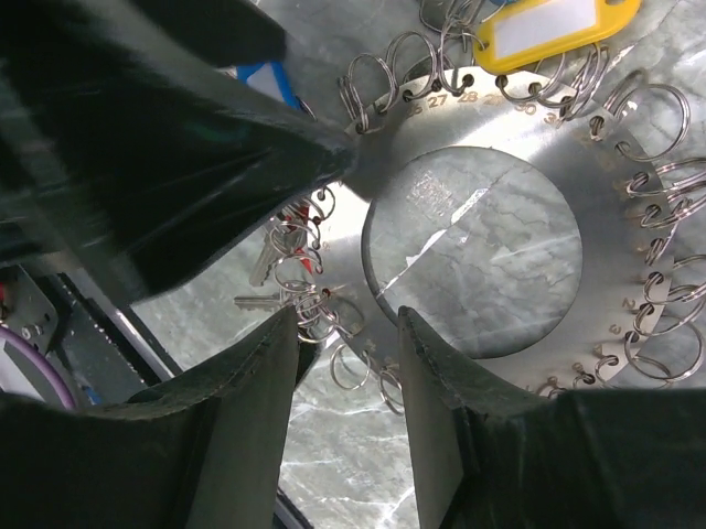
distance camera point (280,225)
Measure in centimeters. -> About 21 centimeters.
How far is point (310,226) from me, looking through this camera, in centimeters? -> 20 centimeters.
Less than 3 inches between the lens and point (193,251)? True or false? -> False
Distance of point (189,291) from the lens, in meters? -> About 0.25 meters.
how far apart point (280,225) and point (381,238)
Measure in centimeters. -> Straight line: 5 centimeters.
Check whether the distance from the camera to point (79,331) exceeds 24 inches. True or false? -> False
